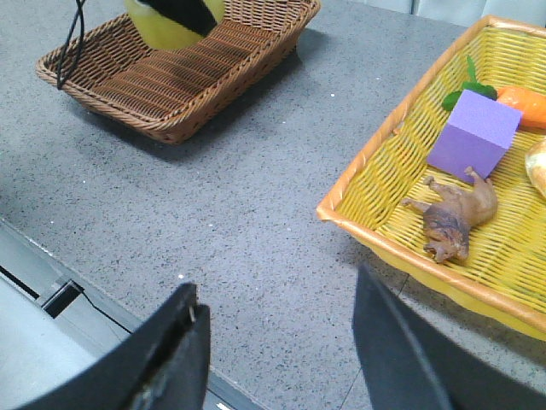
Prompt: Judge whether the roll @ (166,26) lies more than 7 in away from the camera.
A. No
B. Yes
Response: B

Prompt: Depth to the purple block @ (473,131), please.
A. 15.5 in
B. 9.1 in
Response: A

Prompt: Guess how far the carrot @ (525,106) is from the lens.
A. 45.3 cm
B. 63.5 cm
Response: A

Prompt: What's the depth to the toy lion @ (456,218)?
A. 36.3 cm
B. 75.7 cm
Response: A

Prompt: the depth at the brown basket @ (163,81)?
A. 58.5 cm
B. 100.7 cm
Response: A

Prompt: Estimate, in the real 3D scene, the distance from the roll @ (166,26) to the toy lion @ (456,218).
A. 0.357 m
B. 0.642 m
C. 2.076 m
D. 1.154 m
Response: A

